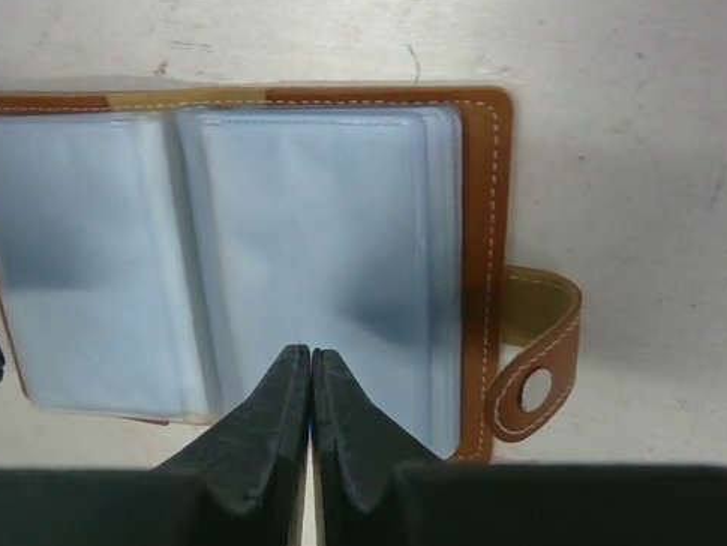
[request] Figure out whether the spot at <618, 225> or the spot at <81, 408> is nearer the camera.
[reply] spot at <618, 225>
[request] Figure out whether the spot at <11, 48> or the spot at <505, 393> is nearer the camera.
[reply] spot at <505, 393>
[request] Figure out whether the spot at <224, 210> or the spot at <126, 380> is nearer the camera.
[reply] spot at <224, 210>
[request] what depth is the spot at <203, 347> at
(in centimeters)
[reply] 18.6
